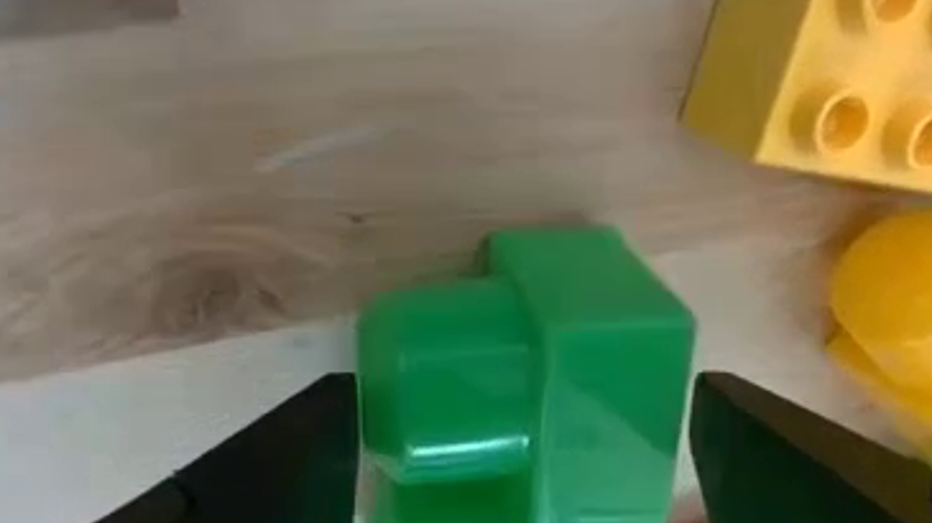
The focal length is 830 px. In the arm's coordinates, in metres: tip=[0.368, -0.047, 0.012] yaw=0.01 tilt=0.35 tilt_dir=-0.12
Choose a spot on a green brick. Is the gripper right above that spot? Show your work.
Green brick: pixel (519, 452)
Where the gripper would land: (538, 411)
Gap right in the picture ~ -0.006 m
Gap up in the picture ~ 0.001 m
Picture right, in the arm's axes = (cos(yaw), sin(yaw)) = (cos(0.01), sin(0.01)) = (1.000, 0.010)
Picture up, in the arm's axes = (-sin(yaw), cos(yaw)) = (-0.010, 1.000)
Move = gap right * picture right + gap up * picture up = -0.006 * (1.000, 0.010) + 0.001 * (-0.010, 1.000) = (-0.006, 0.001) m
Goal = tip + move = (0.368, -0.047) + (-0.006, 0.001) = (0.362, -0.046) m
Distance to move = sqrt((-0.006)**2 + 0.001**2) = 0.006 m
Lined up (within 0.02 m)? 0.006 < 0.02, so yes
